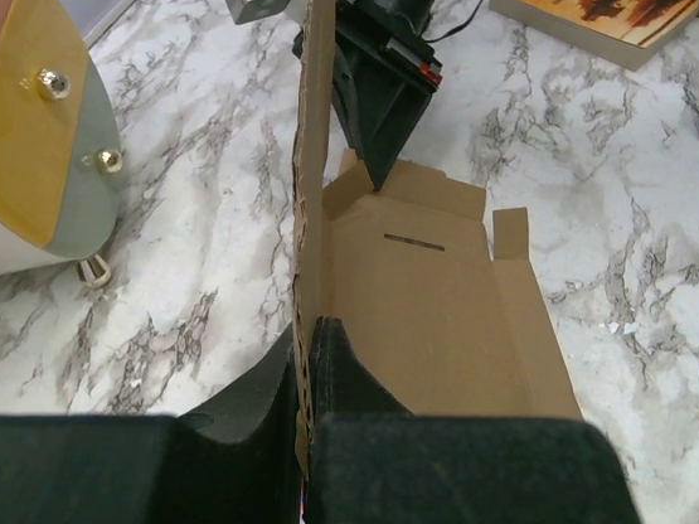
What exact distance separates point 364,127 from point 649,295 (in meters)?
0.24

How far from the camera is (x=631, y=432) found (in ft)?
1.01

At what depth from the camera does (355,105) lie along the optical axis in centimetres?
34.9

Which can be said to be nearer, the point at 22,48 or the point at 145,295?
the point at 22,48

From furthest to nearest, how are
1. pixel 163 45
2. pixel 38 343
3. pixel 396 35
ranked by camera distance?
pixel 163 45
pixel 38 343
pixel 396 35

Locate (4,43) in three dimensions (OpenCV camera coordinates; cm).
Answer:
(-22.3, -14.1, 31.3)

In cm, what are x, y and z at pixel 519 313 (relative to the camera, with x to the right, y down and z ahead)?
(11.9, 3.6, 34.9)

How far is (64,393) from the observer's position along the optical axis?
1.197 feet

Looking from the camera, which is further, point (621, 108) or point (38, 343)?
point (621, 108)

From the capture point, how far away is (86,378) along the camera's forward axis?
0.37 meters

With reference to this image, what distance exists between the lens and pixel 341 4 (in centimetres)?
32.4

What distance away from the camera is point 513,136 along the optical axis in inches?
17.74

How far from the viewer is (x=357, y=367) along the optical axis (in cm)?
10.3

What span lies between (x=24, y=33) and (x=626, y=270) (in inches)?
18.23

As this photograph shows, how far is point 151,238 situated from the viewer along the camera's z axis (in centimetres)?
43.4

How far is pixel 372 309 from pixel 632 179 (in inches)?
10.14

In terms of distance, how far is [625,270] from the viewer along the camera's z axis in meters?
0.37

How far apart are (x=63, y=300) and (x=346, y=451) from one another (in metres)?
0.45

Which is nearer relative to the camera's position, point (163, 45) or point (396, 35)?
point (396, 35)

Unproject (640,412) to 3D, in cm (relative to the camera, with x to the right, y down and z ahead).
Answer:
(18.6, 9.6, 31.5)

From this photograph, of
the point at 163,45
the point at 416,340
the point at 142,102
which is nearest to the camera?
the point at 416,340

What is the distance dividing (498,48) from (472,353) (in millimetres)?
351

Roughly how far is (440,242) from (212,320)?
0.18 meters
